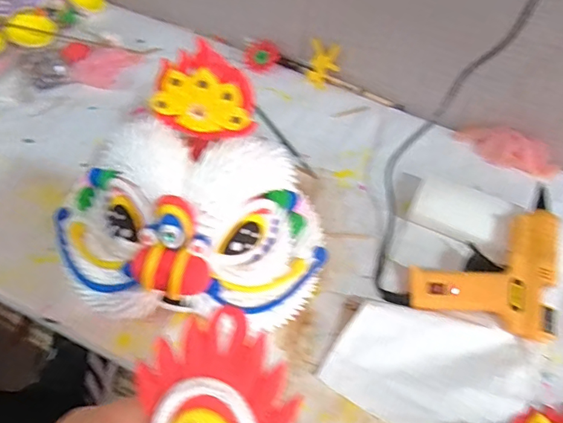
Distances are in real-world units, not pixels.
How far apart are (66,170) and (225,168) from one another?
0.872ft

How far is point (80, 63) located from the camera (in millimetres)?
623

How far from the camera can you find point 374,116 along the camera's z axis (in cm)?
61.9

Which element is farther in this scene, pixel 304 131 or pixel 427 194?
pixel 304 131

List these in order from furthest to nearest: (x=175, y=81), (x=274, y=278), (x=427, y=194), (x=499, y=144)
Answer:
(x=499, y=144) > (x=427, y=194) > (x=274, y=278) > (x=175, y=81)

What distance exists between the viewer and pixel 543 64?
1.703 feet

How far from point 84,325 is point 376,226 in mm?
299

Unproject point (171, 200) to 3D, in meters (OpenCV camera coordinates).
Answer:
(-0.080, -0.008, 0.349)

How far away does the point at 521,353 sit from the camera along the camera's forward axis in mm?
425

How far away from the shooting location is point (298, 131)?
0.594 meters

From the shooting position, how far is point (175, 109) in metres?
0.378

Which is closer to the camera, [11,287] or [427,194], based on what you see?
[11,287]

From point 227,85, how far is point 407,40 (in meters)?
0.322

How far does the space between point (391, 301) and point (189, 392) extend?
0.287m

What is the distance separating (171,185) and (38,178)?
24.0 cm

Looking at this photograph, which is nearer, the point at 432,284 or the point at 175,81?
the point at 175,81

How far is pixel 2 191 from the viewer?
0.512 m

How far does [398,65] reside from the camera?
611 millimetres

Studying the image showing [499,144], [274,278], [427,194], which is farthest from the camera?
[499,144]

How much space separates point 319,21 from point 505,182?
0.298m

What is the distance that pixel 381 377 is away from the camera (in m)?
0.407

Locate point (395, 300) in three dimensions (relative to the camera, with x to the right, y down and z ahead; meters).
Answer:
(0.108, 0.083, 0.454)

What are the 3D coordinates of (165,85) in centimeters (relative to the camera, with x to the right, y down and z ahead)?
(-8.8, -9.6, 36.7)
